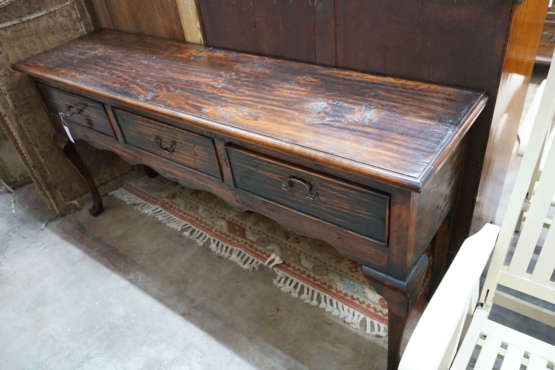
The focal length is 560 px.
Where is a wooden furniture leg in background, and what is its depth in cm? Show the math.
Location: (440, 253)
Edge pixels: (430, 297), (451, 209)
Size in pixels = sqrt((451 - 430)**2 + (297 - 209)**2) = 90 px
Actual size ~ 30.1 cm
Distance = focal length * actual size / size in pixels = 560 * 30.1 / 90 = 187.3 cm
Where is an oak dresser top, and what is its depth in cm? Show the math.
Location: (276, 100)
Edge pixels: (16, 63), (459, 136)
Size in pixels = sqrt((459 - 16)**2 + (136 - 63)**2) = 449 px
Actual size ~ 132.1 cm
Distance = focal length * actual size / size in pixels = 560 * 132.1 / 449 = 164.8 cm
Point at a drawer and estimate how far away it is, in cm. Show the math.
Location: (316, 187)
Edge pixels: (229, 160), (387, 222)
Size in pixels = sqrt((387 - 229)**2 + (222 - 160)**2) = 170 px
Actual size ~ 46.2 cm
Distance = focal length * actual size / size in pixels = 560 * 46.2 / 170 = 152.2 cm
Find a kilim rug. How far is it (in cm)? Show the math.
Location: (265, 249)
Edge pixels: (127, 182), (385, 311)
Size in pixels = sqrt((385 - 127)**2 + (311 - 182)**2) = 288 px
Actual size ~ 119.5 cm
Distance = focal length * actual size / size in pixels = 560 * 119.5 / 288 = 232.4 cm
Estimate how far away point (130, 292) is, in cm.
218.8
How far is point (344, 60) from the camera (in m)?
1.781
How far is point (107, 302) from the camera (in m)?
2.160
